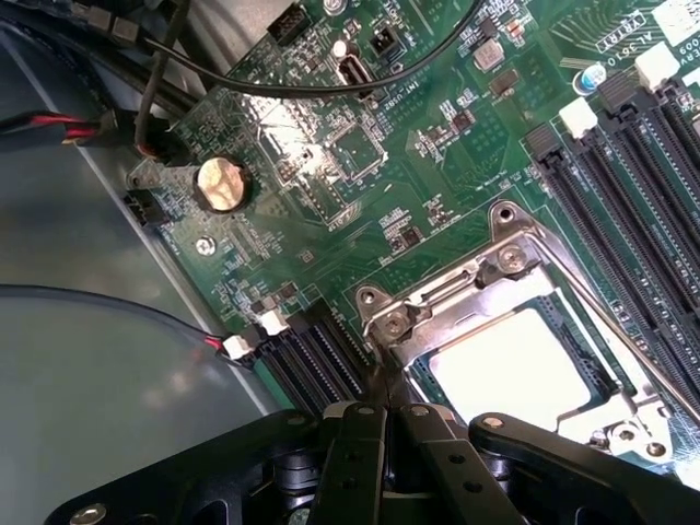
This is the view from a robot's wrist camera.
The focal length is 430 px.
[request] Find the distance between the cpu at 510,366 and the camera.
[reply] About 0.145m.
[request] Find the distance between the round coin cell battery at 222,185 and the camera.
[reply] About 0.163m.
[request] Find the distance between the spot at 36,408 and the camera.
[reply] About 0.115m.
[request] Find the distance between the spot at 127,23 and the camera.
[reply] About 0.120m.
